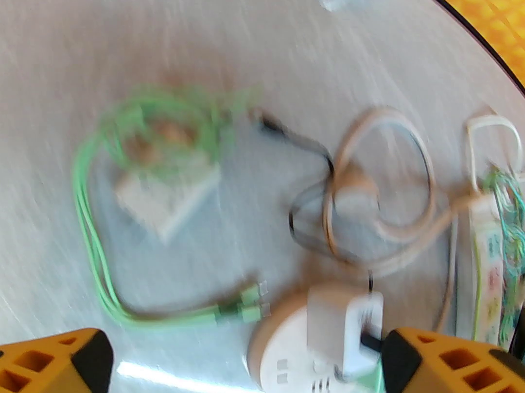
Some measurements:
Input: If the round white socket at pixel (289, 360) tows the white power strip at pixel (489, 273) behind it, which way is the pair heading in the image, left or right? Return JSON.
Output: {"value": "left"}
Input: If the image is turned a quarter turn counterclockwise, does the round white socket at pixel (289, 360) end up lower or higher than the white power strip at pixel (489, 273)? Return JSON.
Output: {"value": "lower"}
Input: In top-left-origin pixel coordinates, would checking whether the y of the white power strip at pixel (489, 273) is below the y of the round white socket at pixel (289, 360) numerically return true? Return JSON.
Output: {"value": "yes"}
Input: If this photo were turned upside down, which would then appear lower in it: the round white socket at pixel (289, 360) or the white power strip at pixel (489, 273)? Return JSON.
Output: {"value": "the white power strip"}
